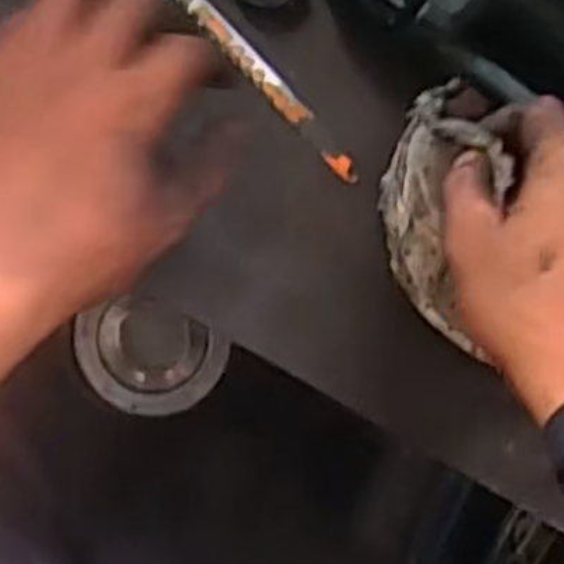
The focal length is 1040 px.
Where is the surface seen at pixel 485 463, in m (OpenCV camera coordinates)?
(0.113, 0.100, 0.584)

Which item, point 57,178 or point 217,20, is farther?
point 217,20

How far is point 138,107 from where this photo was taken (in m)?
0.433

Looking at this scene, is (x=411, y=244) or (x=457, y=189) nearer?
(x=457, y=189)

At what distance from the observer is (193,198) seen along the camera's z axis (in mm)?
462

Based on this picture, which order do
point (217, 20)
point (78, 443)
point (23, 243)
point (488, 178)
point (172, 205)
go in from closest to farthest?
1. point (23, 243)
2. point (172, 205)
3. point (488, 178)
4. point (217, 20)
5. point (78, 443)

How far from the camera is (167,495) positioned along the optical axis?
1381mm

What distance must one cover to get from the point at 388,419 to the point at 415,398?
0.019 metres

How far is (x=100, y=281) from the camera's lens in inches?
16.97

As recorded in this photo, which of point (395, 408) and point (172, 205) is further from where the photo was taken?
point (395, 408)

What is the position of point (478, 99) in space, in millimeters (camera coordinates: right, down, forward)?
(104, -97, 553)

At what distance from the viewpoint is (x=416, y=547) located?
1.165 metres

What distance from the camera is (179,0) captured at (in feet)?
1.861

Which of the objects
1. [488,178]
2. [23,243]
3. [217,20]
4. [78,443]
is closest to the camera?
[23,243]

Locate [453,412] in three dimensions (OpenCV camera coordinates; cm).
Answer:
(9.5, 7.2, 58.5)

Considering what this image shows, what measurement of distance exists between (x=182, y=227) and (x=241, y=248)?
115mm

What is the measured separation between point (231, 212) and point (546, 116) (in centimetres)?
17.4

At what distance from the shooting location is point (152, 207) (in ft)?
1.446

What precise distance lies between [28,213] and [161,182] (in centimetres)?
6.4

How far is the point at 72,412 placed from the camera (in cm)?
134.1

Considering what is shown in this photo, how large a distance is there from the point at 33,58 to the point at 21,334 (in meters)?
0.116

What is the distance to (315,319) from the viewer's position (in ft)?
1.917

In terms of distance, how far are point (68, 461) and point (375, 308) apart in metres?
0.849
